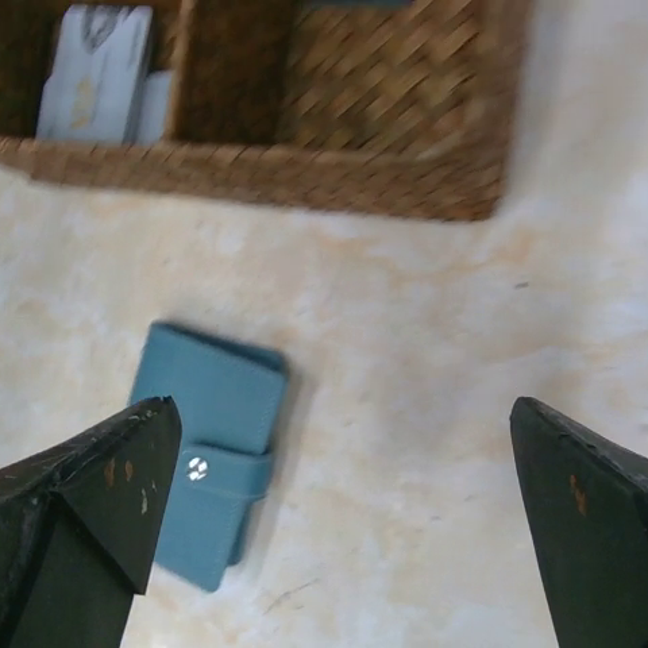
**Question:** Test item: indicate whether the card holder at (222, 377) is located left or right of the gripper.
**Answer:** In this image, the card holder at (222, 377) sits on the gripper's left.

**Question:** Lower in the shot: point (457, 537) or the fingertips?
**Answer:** In the shot, point (457, 537) appears lower than the fingertips.

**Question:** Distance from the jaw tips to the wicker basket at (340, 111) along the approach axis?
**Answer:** Measured along the approach axis, the fingertips are short of the wicker basket at (340, 111) by 16.8 centimetres.

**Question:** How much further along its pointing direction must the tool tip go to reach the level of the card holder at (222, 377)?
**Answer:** For the fingertips to be even with the card holder at (222, 377), the arm must advance 7.5 centimetres.

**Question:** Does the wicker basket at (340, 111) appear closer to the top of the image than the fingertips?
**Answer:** Yes.

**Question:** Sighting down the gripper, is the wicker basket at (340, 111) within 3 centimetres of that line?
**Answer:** yes

